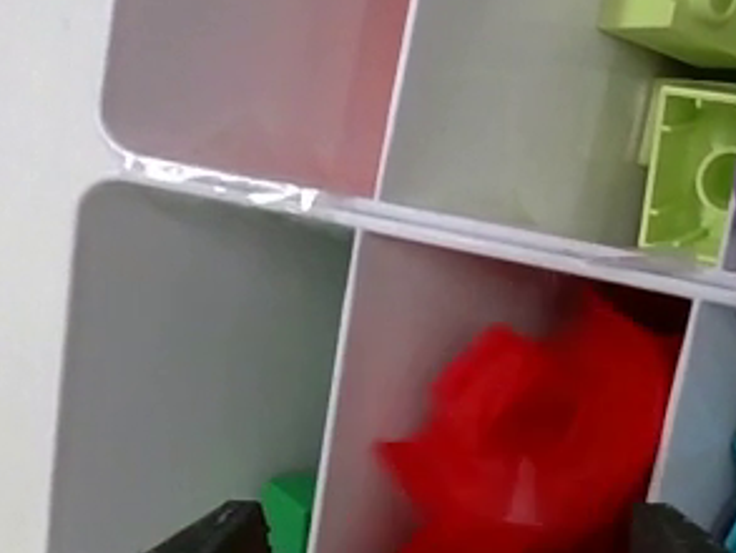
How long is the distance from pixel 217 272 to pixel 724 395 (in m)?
0.099

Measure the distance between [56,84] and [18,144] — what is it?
37 mm

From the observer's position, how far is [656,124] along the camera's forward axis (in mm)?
187

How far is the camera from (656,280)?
145 mm

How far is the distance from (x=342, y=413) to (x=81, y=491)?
5.7cm

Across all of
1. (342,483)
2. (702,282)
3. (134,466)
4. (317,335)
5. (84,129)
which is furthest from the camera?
(84,129)

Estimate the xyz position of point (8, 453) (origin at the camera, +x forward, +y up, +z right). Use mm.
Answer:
(454, -80, -161)

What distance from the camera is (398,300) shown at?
0.549 ft

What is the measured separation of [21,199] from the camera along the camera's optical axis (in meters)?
0.453

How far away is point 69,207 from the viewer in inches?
16.90

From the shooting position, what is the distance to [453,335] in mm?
179

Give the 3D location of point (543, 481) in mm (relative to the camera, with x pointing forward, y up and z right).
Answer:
(169, -36, 31)

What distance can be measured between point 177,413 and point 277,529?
3.3 centimetres

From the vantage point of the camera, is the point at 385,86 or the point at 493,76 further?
the point at 385,86

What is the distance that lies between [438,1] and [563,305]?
0.221ft

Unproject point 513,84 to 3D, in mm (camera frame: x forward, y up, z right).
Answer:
(177, 33, 26)

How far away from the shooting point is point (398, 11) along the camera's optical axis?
0.718ft

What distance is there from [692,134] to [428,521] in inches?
3.48

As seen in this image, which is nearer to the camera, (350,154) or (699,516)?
(699,516)

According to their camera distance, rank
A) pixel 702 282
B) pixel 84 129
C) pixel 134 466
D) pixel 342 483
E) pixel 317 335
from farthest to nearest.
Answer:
pixel 84 129, pixel 317 335, pixel 134 466, pixel 342 483, pixel 702 282

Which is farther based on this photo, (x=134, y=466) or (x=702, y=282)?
(x=134, y=466)

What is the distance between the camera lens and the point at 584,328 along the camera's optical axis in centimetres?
18.1

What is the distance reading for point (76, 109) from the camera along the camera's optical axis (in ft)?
1.403
